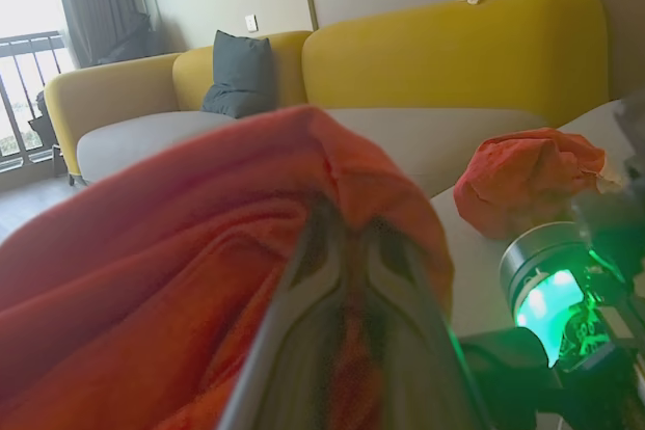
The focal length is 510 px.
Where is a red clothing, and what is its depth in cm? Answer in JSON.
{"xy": [535, 166], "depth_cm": 56.2}
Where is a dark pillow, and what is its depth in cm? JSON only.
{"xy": [240, 97], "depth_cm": 208.4}
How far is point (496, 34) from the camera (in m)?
1.411
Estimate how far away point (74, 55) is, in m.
3.466
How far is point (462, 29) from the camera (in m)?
1.489
